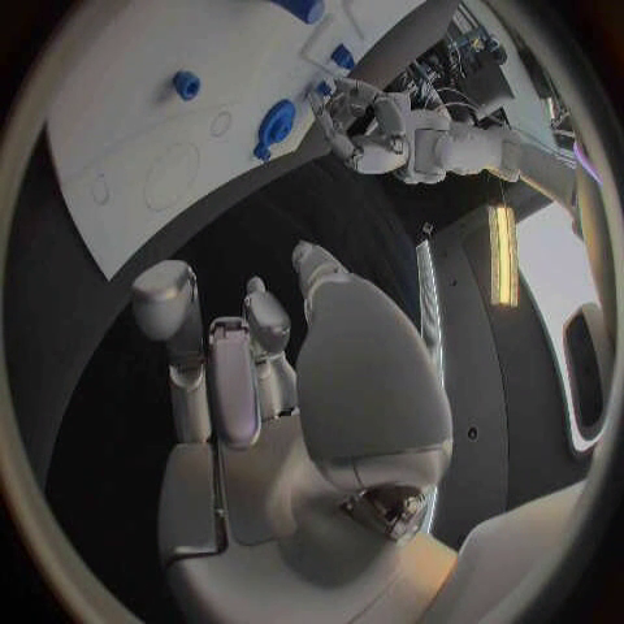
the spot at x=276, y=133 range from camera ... 7.5 inches
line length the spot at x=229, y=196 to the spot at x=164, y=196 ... 7.0 inches
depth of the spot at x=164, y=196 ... 5.0 inches
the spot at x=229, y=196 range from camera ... 11.3 inches
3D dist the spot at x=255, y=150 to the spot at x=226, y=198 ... 4.2 inches
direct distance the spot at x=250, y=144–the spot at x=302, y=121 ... 5.1 inches
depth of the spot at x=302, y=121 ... 9.7 inches
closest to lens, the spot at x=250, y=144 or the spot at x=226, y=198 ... the spot at x=250, y=144
